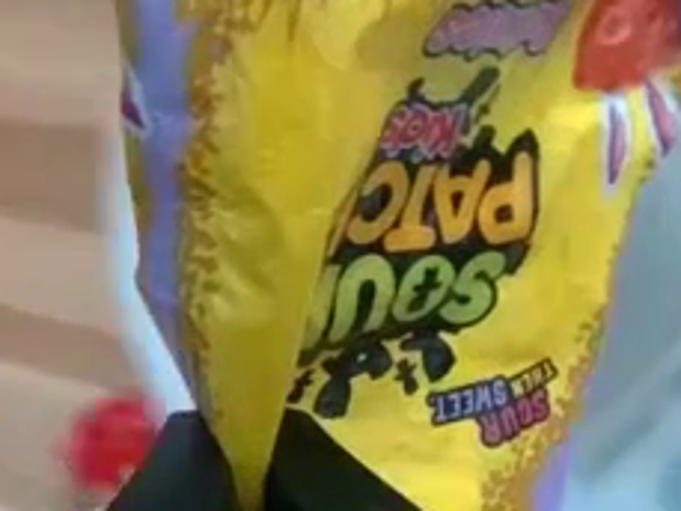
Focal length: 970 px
pixel x=150, y=46 range from camera - 89 mm.
pixel x=462, y=277 ↔ the yellow packet located at x=408, y=259 distance - 9 mm.
closest between the yellow packet located at x=408, y=259 and pixel x=655, y=265 - The yellow packet located at x=408, y=259.
farther from lens, pixel x=286, y=209 or pixel x=462, y=277 - Pixel x=462, y=277.
line length pixel x=518, y=227 to pixel x=286, y=209 - 45 mm.
